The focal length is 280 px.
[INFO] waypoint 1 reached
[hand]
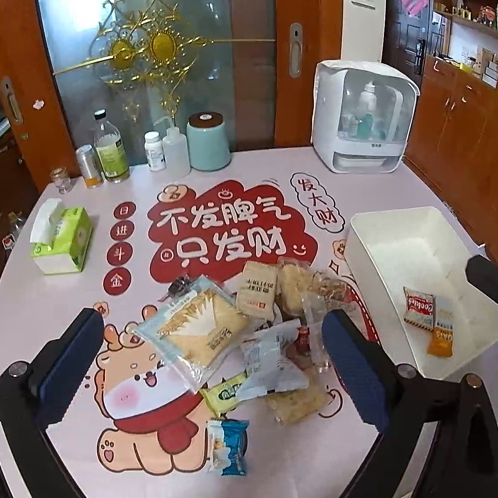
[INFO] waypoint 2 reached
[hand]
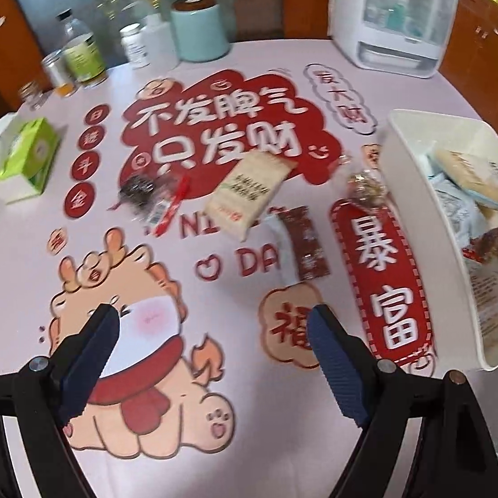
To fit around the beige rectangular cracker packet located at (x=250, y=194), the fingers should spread 61 mm.
